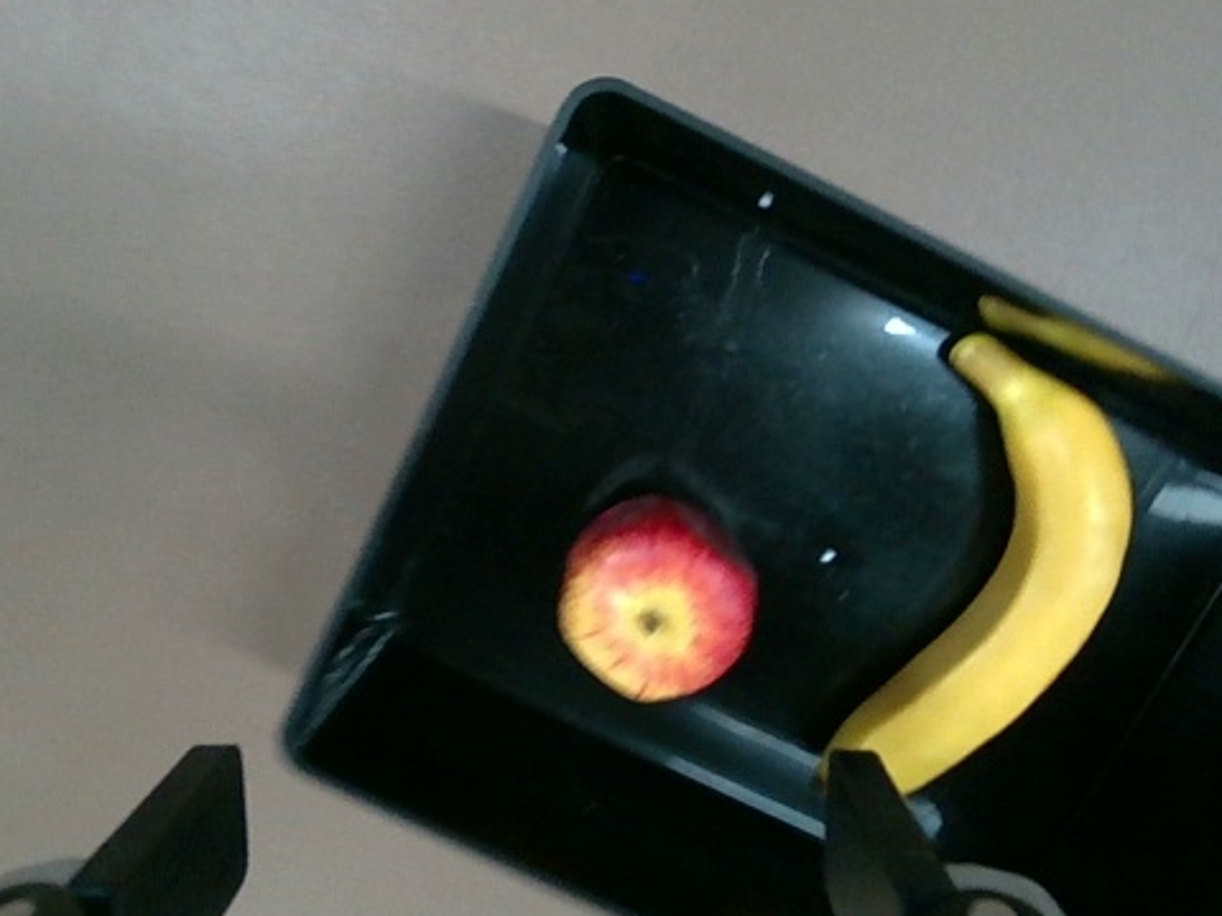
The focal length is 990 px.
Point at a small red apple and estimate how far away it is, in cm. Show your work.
Position in the image: (659, 590)
Edges: (585, 529), (726, 670)
Span in pixels = √((726 − 585)² + (670 − 529)²) = 199 px
Real span ≈ 7.0 cm
Depth = focal length × real span / span in pixels = 990 × 7.0 / 199 = 34.8 cm
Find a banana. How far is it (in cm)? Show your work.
Position in the image: (965, 687)
Edges: (935, 777), (1061, 381)
Span in pixels = √((1061 − 935)² + (777 − 381)²) = 416 px
Real span ≈ 15.7 cm
Depth = focal length × real span / span in pixels = 990 × 15.7 / 416 = 37.4 cm
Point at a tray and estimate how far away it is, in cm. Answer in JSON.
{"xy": [705, 327], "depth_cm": 38.9}
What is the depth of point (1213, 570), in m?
0.40
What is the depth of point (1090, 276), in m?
0.38
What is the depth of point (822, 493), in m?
0.40
